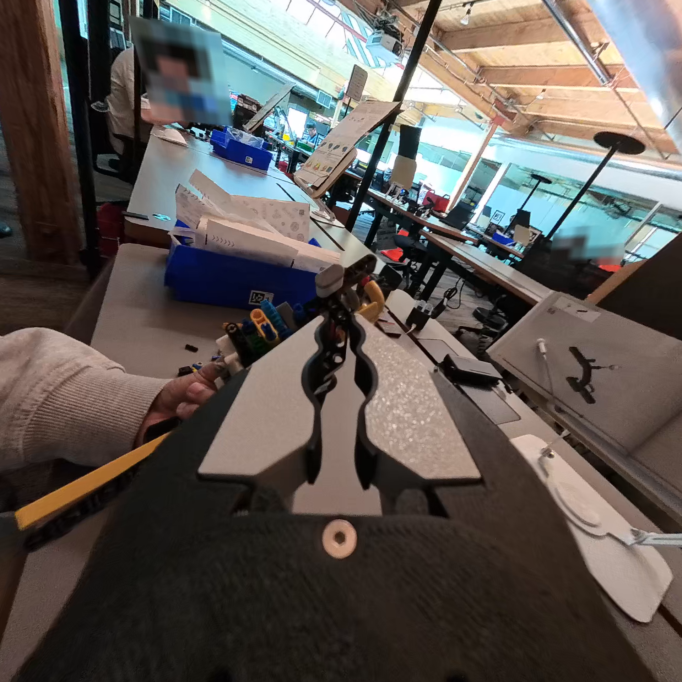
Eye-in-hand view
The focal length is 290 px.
Is the cream knit sleeve at (107, 401) further away from the camera than the pale grey table at (140, 324)?
Answer:
nope
how far away is the spot at pixel (248, 44) from the camera in this shot
Roughly is fine.
Answer:
The spot at pixel (248, 44) lies at roughly 468 cm from the camera.
please estimate depth for the spot at pixel (306, 213)
Roughly is fine.
Answer:
The distance from the camera to the spot at pixel (306, 213) is 65 cm.
Estimate, in the real 3D scene, the distance from the spot at pixel (678, 119) to the cream knit sleeve at (107, 401). Roughly is fine.
Answer:
In the real scene, the spot at pixel (678, 119) and the cream knit sleeve at (107, 401) are separated by 526 cm, point to point.
Verify: the spot at pixel (202, 360) has smaller depth from the camera than the spot at pixel (464, 0).
Answer:
yep
Depth reading at the spot at pixel (678, 119)? Roughly is fine.
Answer:
The distance between the lens and the spot at pixel (678, 119) is 303 cm.
Estimate the true distance between the spot at pixel (202, 360) and the pale grey table at (140, 324). Roughly is fine.
Answer:
The spot at pixel (202, 360) and the pale grey table at (140, 324) sit about 11 cm from each other.
